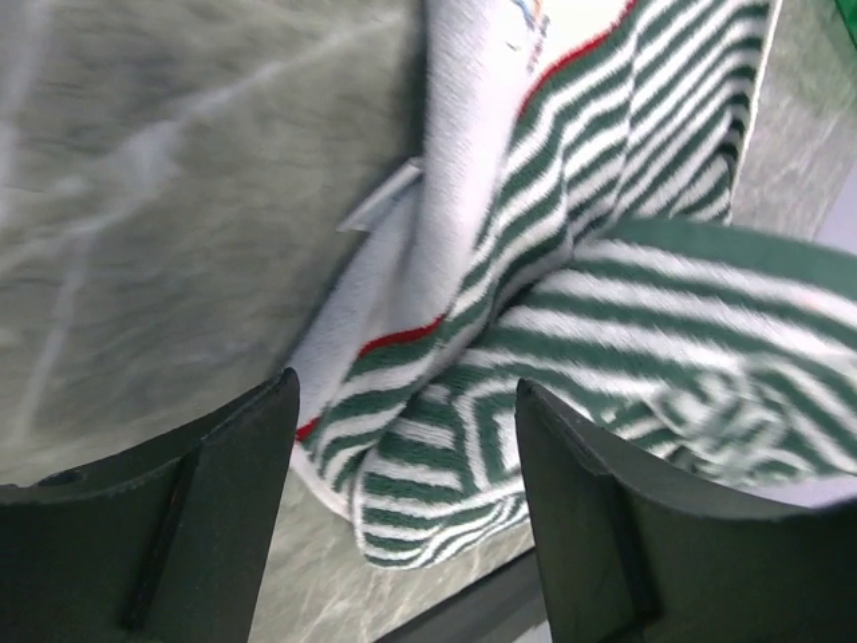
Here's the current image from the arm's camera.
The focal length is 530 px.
Input: What is the current distance between the fingertips and the striped towel located at 584,117?
Output: ~5.7 in
